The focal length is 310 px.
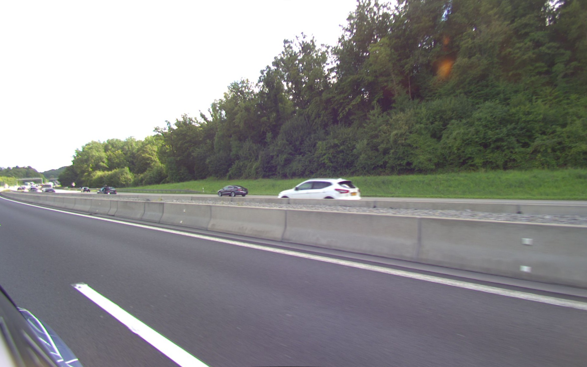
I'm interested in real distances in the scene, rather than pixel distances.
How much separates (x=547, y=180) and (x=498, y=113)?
41.6ft

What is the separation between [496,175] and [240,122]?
187 ft

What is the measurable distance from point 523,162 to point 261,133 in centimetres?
5609

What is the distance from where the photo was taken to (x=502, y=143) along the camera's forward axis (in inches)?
1368

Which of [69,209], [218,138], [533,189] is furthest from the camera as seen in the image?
[218,138]

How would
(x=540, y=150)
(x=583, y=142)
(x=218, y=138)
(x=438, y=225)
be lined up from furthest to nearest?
1. (x=218, y=138)
2. (x=540, y=150)
3. (x=583, y=142)
4. (x=438, y=225)

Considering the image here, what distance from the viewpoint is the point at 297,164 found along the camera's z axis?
54310 mm

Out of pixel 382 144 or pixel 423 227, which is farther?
pixel 382 144

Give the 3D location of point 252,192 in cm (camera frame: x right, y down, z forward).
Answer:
(-419, 113, 3490)

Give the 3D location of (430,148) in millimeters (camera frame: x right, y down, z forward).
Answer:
(18338, -4309, 39578)

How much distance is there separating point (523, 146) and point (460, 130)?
7350 millimetres

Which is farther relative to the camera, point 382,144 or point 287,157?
point 287,157

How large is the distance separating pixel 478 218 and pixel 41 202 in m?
38.6

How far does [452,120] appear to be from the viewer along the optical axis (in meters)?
39.3

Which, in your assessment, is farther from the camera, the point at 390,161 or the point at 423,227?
the point at 390,161

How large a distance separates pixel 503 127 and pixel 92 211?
4197cm

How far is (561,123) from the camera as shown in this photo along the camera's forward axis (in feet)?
111

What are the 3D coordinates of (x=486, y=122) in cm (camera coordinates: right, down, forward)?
(2369, -702, 3654)

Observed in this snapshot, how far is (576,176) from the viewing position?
2608cm

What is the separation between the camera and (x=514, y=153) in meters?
34.4

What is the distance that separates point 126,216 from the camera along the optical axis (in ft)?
49.6

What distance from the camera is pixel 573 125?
31.6 m

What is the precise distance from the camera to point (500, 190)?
27.2 metres
